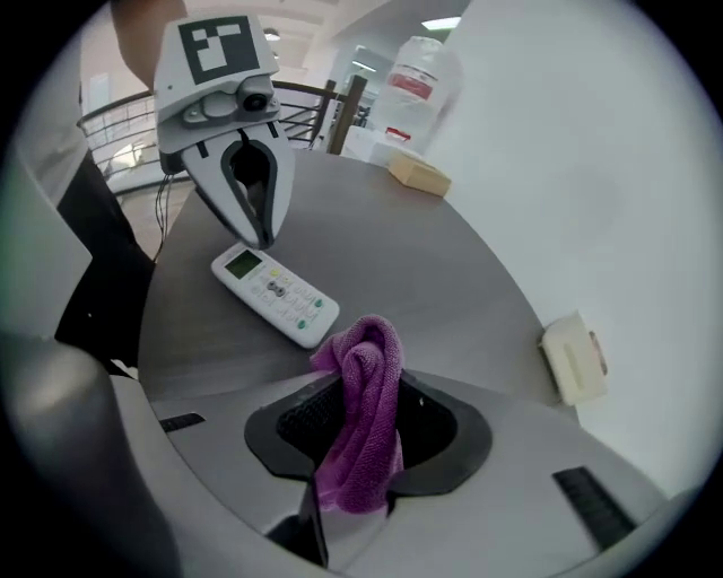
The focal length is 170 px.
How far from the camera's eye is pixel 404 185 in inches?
20.53

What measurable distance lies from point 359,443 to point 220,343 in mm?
133

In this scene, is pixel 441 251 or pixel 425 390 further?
pixel 441 251

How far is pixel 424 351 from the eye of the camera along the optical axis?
19.0 cm

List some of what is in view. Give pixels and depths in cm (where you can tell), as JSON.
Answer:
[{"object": "wooden block", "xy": [418, 173], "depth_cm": 49.7}, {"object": "beige box", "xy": [575, 356]}, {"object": "white remote control", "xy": [273, 295], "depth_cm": 14.4}, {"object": "bunched purple cloth", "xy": [362, 419], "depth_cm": 7.7}]

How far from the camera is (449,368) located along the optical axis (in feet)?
0.619

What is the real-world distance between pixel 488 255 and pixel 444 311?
0.372m

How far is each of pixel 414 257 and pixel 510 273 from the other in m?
0.441

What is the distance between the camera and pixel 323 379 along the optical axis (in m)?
0.084

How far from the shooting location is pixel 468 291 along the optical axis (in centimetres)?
30.0

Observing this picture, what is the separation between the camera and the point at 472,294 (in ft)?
0.995

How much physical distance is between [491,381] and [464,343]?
0.247 ft

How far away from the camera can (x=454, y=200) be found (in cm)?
59.8

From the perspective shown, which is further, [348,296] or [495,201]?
[495,201]

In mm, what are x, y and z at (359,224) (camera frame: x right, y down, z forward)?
(-10, -113, 288)

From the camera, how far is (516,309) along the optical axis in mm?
355

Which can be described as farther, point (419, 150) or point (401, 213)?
point (419, 150)

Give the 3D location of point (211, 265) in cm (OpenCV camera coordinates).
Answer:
(-15.4, -2.3, 13.7)
